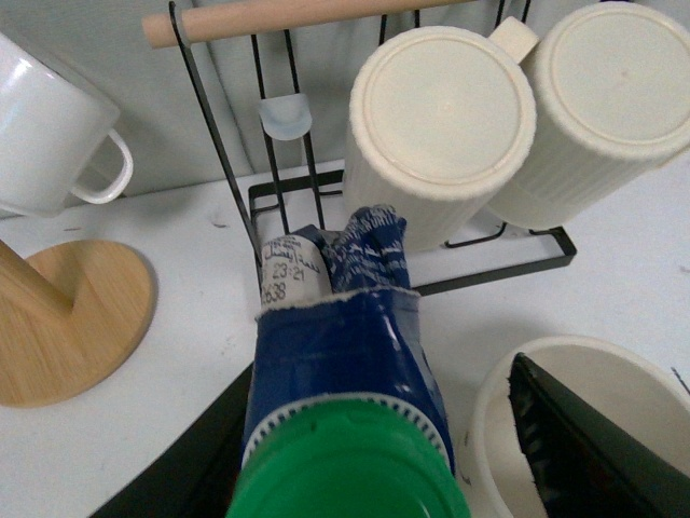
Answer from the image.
(1) When you look at this picture and think about how far things are from the camera, which would you say is nearer, the green cap or the cup at column 442, row 128?
Solution: The green cap
(2) how wide is the cup at column 442, row 128, more than 30 millimeters? (Y/N)
Solution: Y
(3) Let me check the distance from the green cap at column 348, row 459 to the cup at column 442, row 128. Answer in mm.
Solution: 143 millimeters
